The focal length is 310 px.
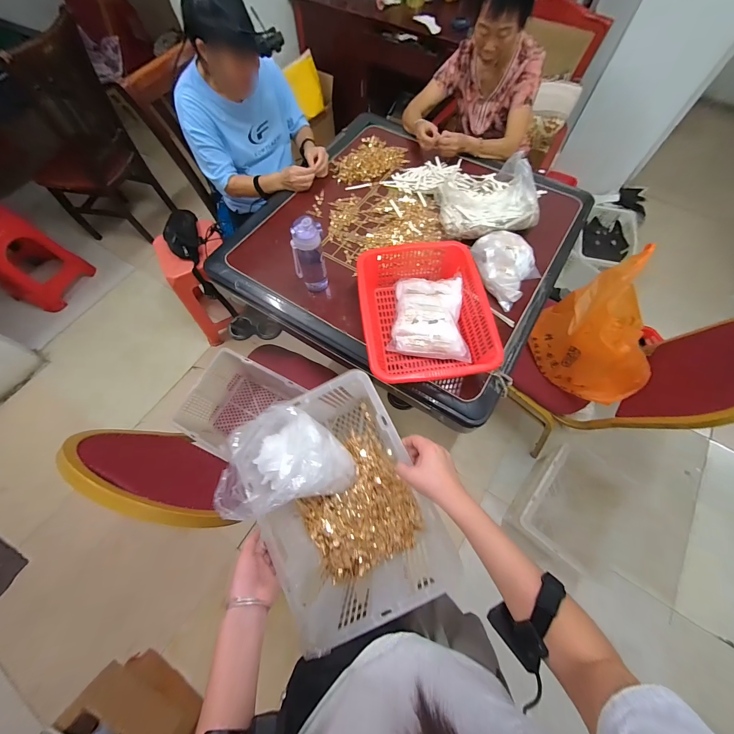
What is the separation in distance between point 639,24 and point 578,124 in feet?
1.46

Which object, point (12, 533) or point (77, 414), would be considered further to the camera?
point (77, 414)

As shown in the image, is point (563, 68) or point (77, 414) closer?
point (563, 68)

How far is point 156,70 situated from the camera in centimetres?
107.8

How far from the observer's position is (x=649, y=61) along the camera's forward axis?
1.60m

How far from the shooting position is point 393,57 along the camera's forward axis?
188.6cm

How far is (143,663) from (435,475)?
1.42m

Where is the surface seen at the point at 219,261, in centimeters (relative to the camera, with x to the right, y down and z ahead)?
(-47.7, -34.1, 99.7)

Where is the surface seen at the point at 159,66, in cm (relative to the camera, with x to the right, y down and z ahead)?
(-71.8, -104.0, 106.9)

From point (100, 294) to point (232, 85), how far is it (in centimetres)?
158.1

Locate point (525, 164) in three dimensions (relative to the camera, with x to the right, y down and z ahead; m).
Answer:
(0.465, -0.594, 0.908)

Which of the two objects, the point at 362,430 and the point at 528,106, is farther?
the point at 528,106

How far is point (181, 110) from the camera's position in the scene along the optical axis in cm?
101.0

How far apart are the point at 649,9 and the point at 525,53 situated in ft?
3.51

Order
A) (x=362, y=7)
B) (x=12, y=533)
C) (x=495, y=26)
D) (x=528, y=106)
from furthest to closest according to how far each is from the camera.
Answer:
(x=362, y=7) > (x=12, y=533) > (x=528, y=106) > (x=495, y=26)

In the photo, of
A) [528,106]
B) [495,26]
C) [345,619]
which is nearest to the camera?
[345,619]

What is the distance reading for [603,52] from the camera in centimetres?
167.9

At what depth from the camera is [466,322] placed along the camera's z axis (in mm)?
823

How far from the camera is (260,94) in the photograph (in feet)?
3.62

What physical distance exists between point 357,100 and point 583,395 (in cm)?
231.4

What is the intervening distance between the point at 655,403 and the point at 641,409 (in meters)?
0.04

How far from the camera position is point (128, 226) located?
201.0 cm

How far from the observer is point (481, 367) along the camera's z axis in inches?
27.07
